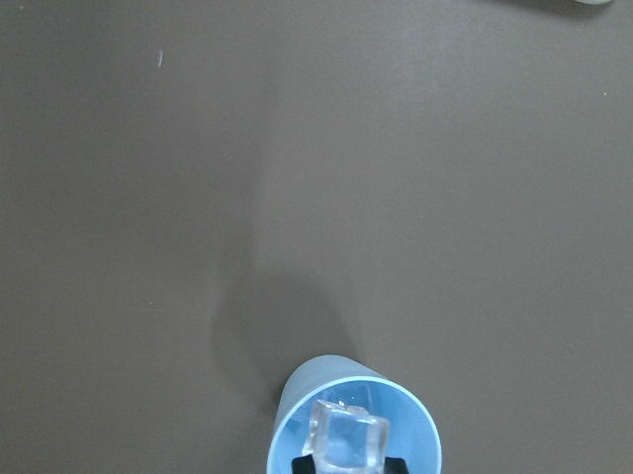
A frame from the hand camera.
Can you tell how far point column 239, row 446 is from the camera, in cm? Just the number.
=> 27.1
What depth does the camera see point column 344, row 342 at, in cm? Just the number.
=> 28.0
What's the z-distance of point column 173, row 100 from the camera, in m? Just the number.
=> 0.267
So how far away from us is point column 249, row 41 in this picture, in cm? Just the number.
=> 27.3
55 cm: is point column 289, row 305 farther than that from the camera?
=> No.
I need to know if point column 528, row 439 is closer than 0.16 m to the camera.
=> No.
